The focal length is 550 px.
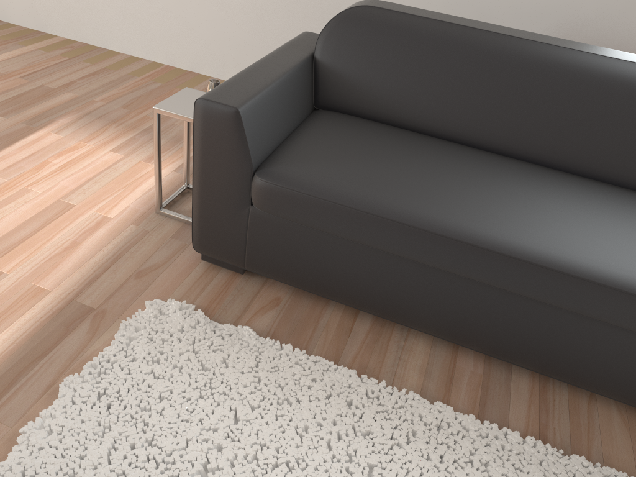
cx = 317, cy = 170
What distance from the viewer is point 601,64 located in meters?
1.90

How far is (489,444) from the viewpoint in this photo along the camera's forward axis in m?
1.46

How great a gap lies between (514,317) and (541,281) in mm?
176

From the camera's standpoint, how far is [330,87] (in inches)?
82.8

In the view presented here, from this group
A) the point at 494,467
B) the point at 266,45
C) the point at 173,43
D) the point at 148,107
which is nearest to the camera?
the point at 494,467

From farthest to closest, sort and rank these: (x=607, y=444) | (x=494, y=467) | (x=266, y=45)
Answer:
1. (x=266, y=45)
2. (x=607, y=444)
3. (x=494, y=467)

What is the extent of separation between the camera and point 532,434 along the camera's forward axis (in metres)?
1.54

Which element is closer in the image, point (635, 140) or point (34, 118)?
point (635, 140)

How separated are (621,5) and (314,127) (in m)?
1.67

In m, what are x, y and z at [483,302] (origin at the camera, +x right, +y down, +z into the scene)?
(0.49, 0.39, 1.61)

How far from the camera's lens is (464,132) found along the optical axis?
1977 mm

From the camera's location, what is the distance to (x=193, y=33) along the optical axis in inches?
134

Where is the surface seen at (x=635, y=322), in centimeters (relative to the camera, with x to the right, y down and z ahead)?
(84, 40, 144)

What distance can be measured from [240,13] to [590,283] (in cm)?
248

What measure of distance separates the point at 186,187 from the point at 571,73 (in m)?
1.57

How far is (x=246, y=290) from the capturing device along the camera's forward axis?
74.3 inches

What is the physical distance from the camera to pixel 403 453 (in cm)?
140

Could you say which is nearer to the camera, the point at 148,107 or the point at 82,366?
the point at 82,366

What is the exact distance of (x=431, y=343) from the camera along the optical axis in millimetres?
1788

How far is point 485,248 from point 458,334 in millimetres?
349

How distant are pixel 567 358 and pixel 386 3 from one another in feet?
4.67

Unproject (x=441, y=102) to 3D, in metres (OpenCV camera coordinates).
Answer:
(0.45, -0.25, 1.99)

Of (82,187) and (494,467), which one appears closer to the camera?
(494,467)
